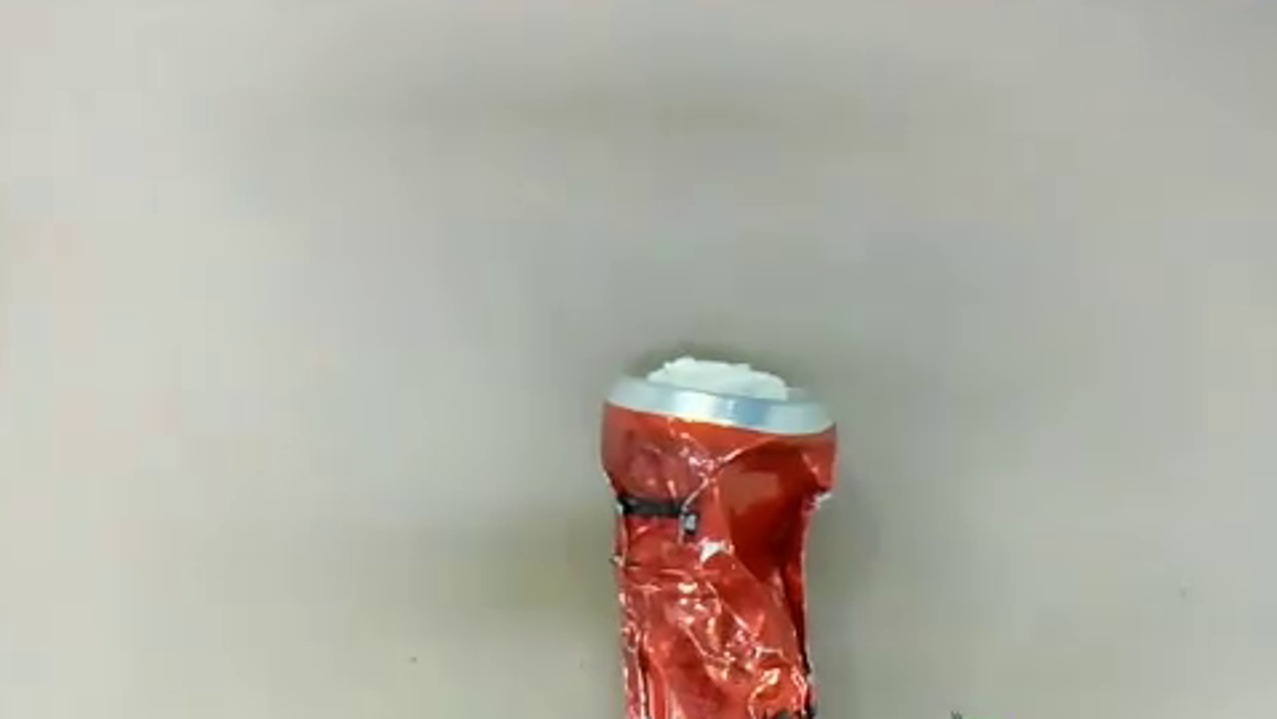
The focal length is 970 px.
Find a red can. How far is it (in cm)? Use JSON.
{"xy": [719, 637], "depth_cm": 21.4}
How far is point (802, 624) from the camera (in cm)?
22.0
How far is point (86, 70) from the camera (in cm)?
21.4
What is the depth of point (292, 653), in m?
0.25
